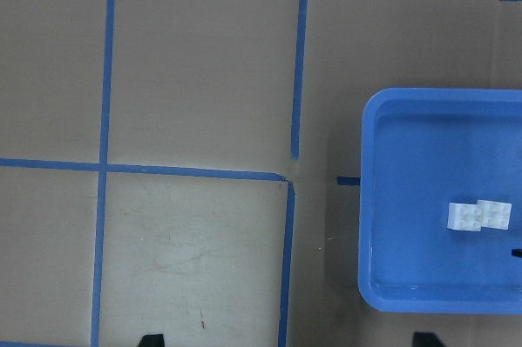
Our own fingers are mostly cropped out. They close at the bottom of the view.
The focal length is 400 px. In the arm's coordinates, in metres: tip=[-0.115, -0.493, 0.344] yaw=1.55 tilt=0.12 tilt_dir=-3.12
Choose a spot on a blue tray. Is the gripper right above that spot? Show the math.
Blue tray: pixel (440, 147)
Where the gripper would land: (273, 239)
Error right in the image ≈ 0.212 m
Error up in the image ≈ 0.112 m
Image right, in the arm's axes = (cos(yaw), sin(yaw)) = (cos(1.55), sin(1.55)) = (0.021, 1.000)
Image up, in the arm's axes = (-sin(yaw), cos(yaw)) = (-1.000, 0.021)
Move = error right × image right + error up × image up = 0.212 × (0.021, 1.000) + 0.112 × (-1.000, 0.021) = (-0.108, 0.214) m
Target = tip + move = (-0.115, -0.493) + (-0.108, 0.214) = (-0.223, -0.279) m
Distance to move = √((-0.108)² + 0.214²) = 0.240 m
Lined up (within 0.02 m)? 0.240 ≥ 0.02, so no
